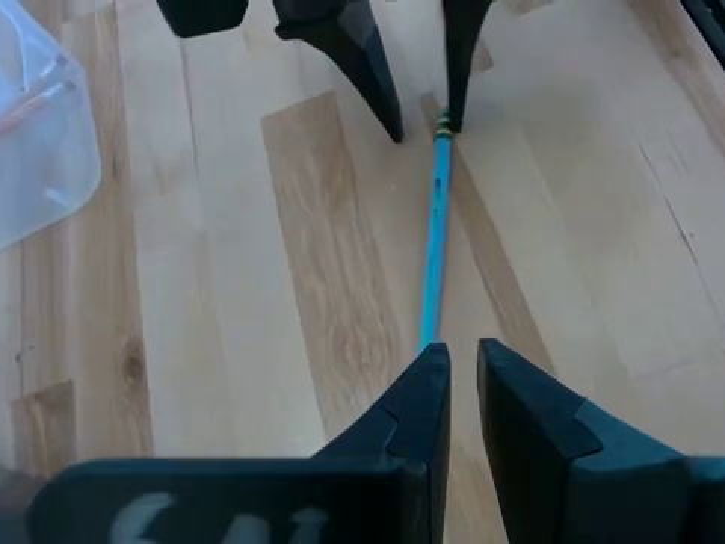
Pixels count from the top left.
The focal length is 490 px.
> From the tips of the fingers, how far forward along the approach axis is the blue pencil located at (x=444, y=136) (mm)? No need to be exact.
Approximately 166 millimeters.
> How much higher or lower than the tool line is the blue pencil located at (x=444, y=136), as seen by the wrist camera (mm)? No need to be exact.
Up 38 millimeters.
